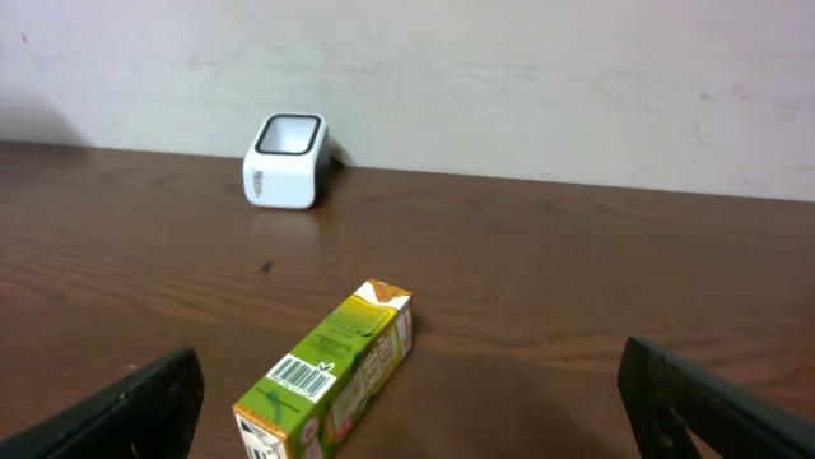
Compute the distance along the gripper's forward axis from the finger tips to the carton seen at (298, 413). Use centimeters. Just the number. 7.7
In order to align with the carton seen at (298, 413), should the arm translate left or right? left
